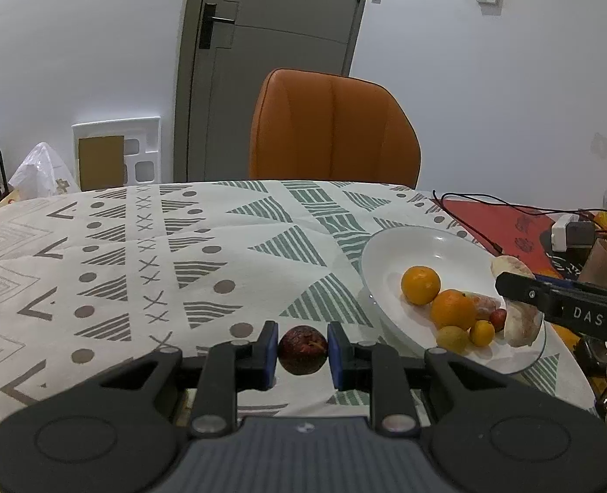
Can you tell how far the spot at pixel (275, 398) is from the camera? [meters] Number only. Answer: 0.200
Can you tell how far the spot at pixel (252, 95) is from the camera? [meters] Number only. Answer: 1.482
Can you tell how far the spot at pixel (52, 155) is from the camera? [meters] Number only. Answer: 1.121
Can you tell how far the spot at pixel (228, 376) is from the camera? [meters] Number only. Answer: 0.079
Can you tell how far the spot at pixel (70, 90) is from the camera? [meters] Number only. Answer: 1.095
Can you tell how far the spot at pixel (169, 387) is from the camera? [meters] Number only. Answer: 0.077
